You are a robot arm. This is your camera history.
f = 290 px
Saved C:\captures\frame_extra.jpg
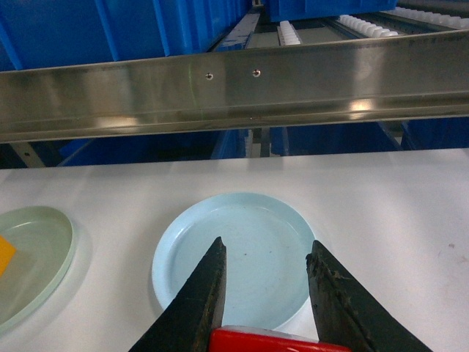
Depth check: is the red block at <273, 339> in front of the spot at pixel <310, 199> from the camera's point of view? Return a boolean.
True
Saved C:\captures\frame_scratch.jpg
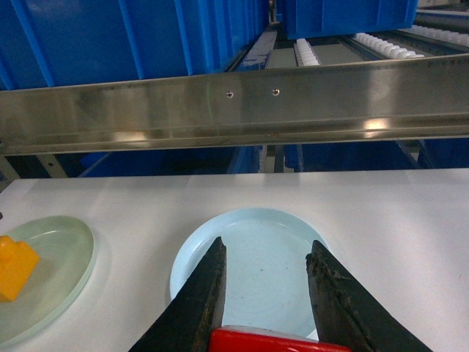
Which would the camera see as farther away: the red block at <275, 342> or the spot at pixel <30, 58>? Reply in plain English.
Checking the red block at <275, 342> against the spot at pixel <30, 58>, the farther from the camera turns out to be the spot at pixel <30, 58>.
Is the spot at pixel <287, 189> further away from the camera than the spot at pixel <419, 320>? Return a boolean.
True
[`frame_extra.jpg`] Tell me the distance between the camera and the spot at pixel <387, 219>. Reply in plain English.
Seen from the camera, the spot at pixel <387, 219> lies at a depth of 36.5 cm.
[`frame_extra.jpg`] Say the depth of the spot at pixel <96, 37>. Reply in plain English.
Along the camera's viewing axis, the spot at pixel <96, 37> is 34.1 cm out.
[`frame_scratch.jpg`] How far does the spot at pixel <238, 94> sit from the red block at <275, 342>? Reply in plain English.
distance from the red block at <275, 342> to the spot at pixel <238, 94> is roughly 33.3 cm
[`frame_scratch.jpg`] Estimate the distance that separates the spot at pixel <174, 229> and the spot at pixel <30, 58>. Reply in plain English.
Measured in 3D, the distance from the spot at pixel <174, 229> to the spot at pixel <30, 58> is 29.4 cm.
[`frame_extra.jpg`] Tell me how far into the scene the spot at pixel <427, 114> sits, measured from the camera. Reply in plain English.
From where the picture was taken, the spot at pixel <427, 114> is about 36.8 cm away.
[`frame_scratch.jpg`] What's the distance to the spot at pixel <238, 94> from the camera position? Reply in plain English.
The spot at pixel <238, 94> lies at roughly 36.3 cm from the camera.
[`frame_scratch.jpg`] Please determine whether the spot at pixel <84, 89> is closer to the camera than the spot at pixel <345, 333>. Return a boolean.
False
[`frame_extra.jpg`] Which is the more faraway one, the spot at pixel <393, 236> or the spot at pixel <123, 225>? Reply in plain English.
Depth comparison of the spot at pixel <393, 236> and the spot at pixel <123, 225>: the farther is the spot at pixel <123, 225>.
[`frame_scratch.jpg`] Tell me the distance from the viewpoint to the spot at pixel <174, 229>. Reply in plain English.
From where the picture was taken, the spot at pixel <174, 229> is about 41.4 cm away.
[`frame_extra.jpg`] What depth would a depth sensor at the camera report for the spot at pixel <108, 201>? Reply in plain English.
From the look of it, the spot at pixel <108, 201> is 43.7 cm from the camera.
